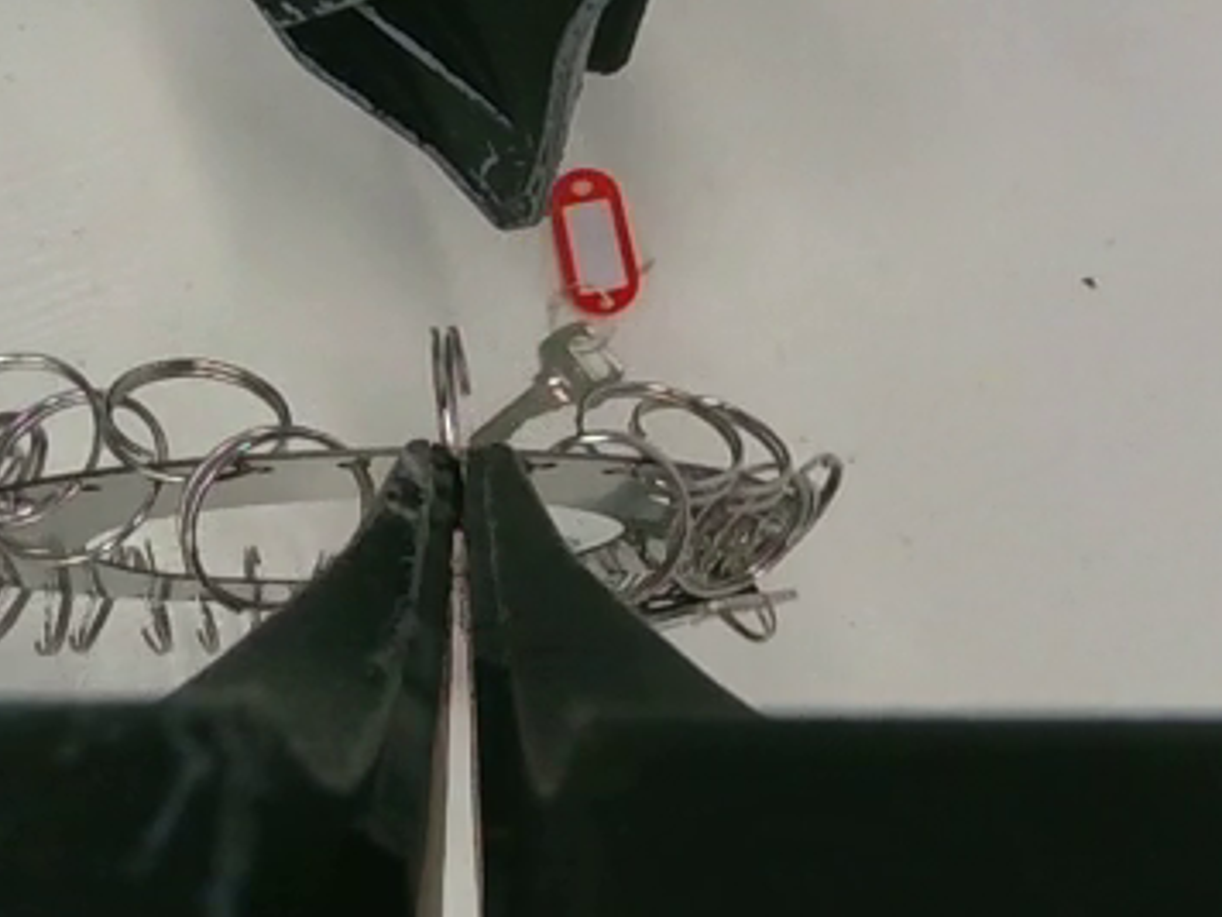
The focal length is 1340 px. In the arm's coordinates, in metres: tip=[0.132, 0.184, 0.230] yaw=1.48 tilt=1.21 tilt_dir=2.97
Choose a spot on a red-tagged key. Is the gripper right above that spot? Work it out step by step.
Red-tagged key: at (595, 245)
Spot straight below the gripper: (295, 634)
Offset right in the picture ≈ 0.085 m
Offset up in the picture ≈ 0.116 m
Picture right, in the arm's axes = (cos(yaw), sin(yaw)) = (cos(1.48), sin(1.48)) = (0.091, 0.996)
Picture up, in the arm's axes = (-sin(yaw), cos(yaw)) = (-0.996, 0.091)
Move = offset right × picture right + offset up × picture up = 0.085 × (0.091, 0.996) + 0.116 × (-0.996, 0.091) = (-0.108, 0.095) m
New position = tip + move = (0.132, 0.184) + (-0.108, 0.095) = (0.024, 0.279) m
Distance to move = √((-0.108)² + 0.095²) = 0.144 m
Lined up (within 0.02 m)? 0.144 ≥ 0.02, so no
